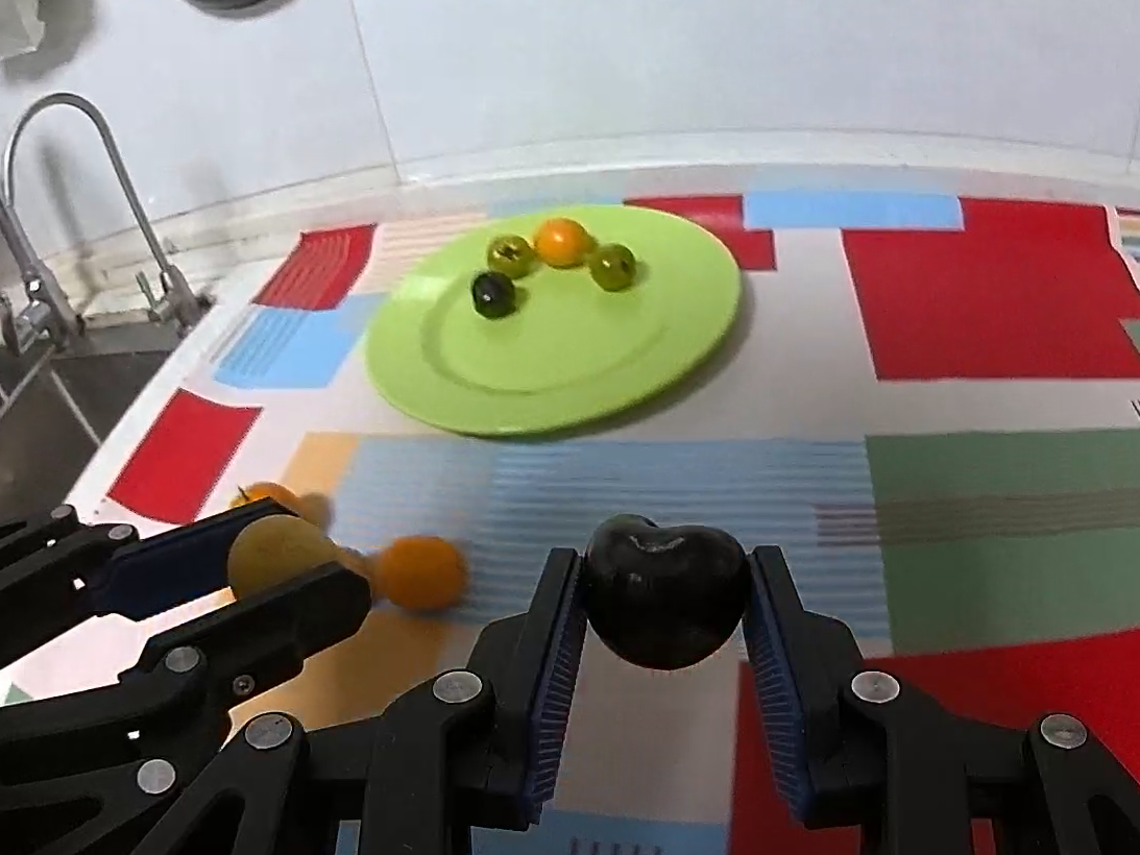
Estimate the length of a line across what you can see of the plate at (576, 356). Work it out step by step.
Physical size ≈ 21.6 cm
Edge pixels: (366, 356), (740, 283)
Apparent size = √((740 - 366)² + (356 - 283)²) = 381 px
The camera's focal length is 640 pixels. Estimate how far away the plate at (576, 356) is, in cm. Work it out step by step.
Depth = focal length · physical size / apparent size = 640 · 21.6 / 381 = 36.3 cm
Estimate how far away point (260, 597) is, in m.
0.107
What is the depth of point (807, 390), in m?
0.311
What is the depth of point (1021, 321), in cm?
33.6
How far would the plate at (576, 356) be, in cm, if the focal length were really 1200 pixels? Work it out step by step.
Depth = focal length · physical size / apparent size = 1200 · 21.6 / 381 = 68.0 cm
